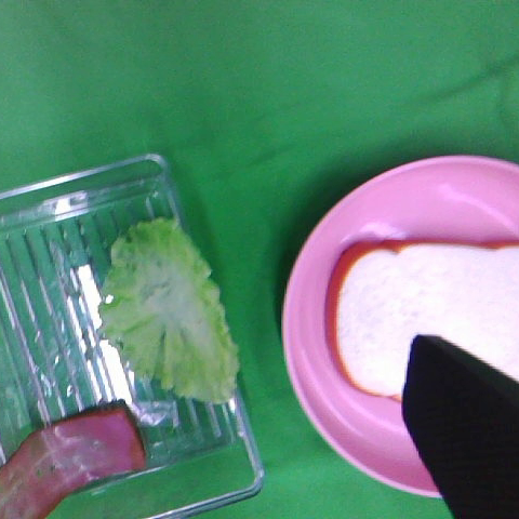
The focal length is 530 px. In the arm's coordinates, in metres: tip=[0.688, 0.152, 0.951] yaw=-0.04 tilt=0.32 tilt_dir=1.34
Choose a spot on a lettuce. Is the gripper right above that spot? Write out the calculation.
Lettuce: at (161, 308)
Where the gripper would land: (162, 270)
Error right in the image ≈ 0.000 m
Error up in the image ≈ -0.024 m
Image right, in the arm's axes = (cos(yaw), sin(yaw)) = (cos(-0.04), sin(-0.04)) = (0.999, -0.040)
Image up, in the arm's axes = (-sin(yaw), cos(yaw)) = (0.040, 0.999)
Move = error right × image right + error up × image up = 0.000 × (0.999, -0.040) + (-0.024) × (0.040, 0.999) = (-0.001, -0.024) m
New position = tip + move = (0.688, 0.152) + (-0.001, -0.024) = (0.687, 0.128) m
Distance to move = √((-0.001)² + (-0.024)²) = 0.024 m
Lined up (within 0.02 m)? 0.024 ≥ 0.02, so no
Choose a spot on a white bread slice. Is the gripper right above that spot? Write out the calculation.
White bread slice: at (470, 296)
Where the gripper would land: (162, 270)
Error right in the image ≈ 0.183 m
Error up in the image ≈ -0.011 m
Image right, in the arm's axes = (cos(yaw), sin(yaw)) = (cos(-0.04), sin(-0.04)) = (0.999, -0.040)
Image up, in the arm's axes = (-sin(yaw), cos(yaw)) = (0.040, 0.999)
Move = error right × image right + error up × image up = 0.183 × (0.999, -0.040) + (-0.011) × (0.040, 0.999) = (0.182, -0.018) m
New position = tip + move = (0.688, 0.152) + (0.182, -0.018) = (0.870, 0.134) m
Distance to move = √(0.182² + (-0.018)²) = 0.183 m
Lined up (within 0.02 m)? 0.183 ≥ 0.02, so no
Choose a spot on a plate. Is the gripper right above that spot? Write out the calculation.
Plate: at (466, 199)
Where the gripper would land: (162, 270)
Error right in the image ≈ 0.186 m
Error up in the image ≈ 0.047 m
Image right, in the arm's axes = (cos(yaw), sin(yaw)) = (cos(-0.04), sin(-0.04)) = (0.999, -0.040)
Image up, in the arm's axes = (-sin(yaw), cos(yaw)) = (0.040, 0.999)
Move = error right × image right + error up × image up = 0.186 × (0.999, -0.040) + 0.047 × (0.040, 0.999) = (0.188, 0.040) m
New position = tip + move = (0.688, 0.152) + (0.188, 0.040) = (0.876, 0.192) m
Distance to move = √(0.188² + 0.040²) = 0.192 m
Lined up (within 0.02 m)? 0.192 ≥ 0.02, so no
